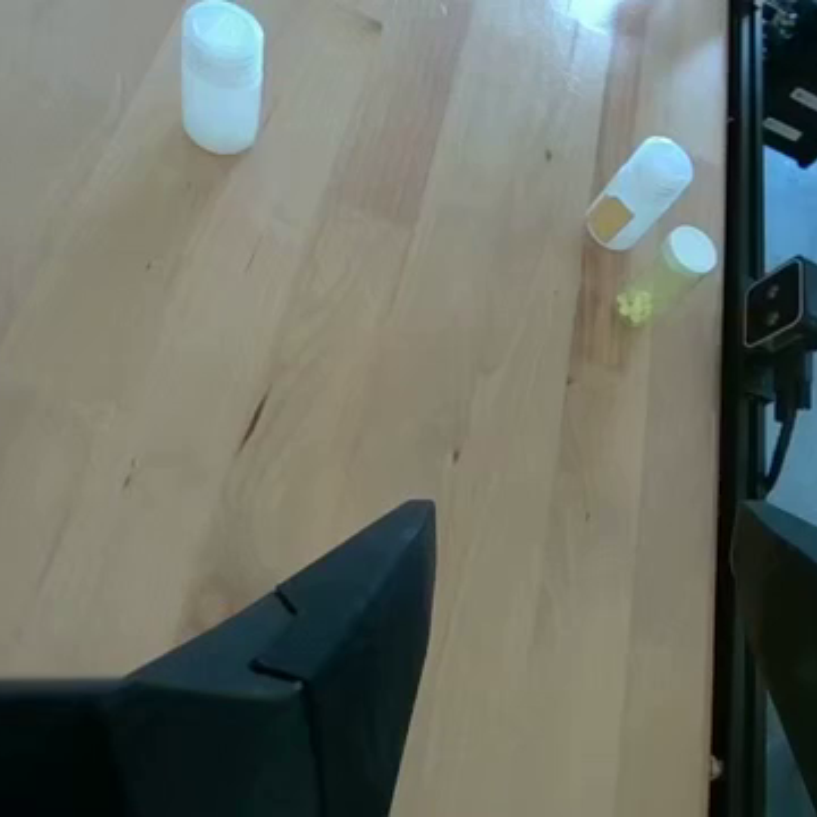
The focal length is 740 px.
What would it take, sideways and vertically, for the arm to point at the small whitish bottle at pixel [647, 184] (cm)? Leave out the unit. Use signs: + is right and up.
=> +5.7, +3.8
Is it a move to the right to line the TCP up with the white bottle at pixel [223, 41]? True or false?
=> False.
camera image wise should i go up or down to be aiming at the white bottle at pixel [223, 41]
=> up
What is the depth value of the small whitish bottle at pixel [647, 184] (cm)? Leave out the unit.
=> 37.9
